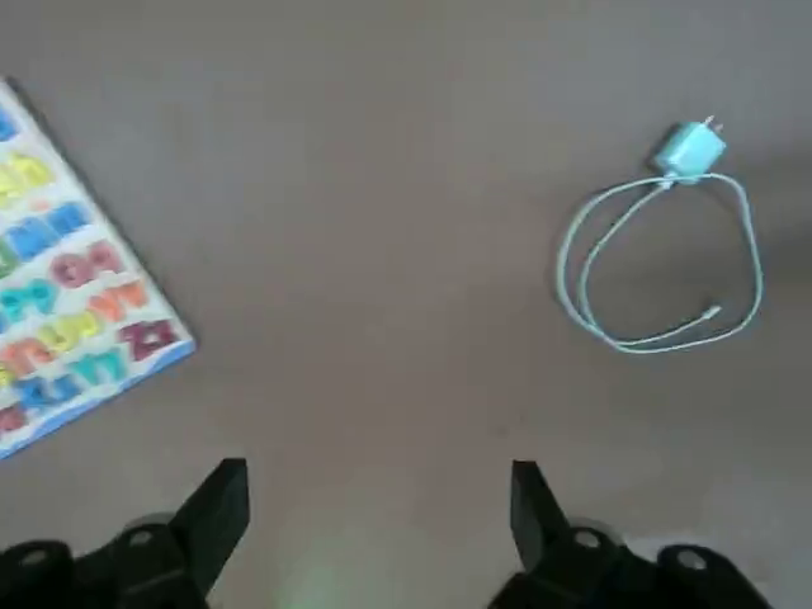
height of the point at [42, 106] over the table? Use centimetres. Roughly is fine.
Roughly 0 centimetres.

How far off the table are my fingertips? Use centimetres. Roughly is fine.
Roughly 35 centimetres.

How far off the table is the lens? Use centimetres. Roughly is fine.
Roughly 49 centimetres.

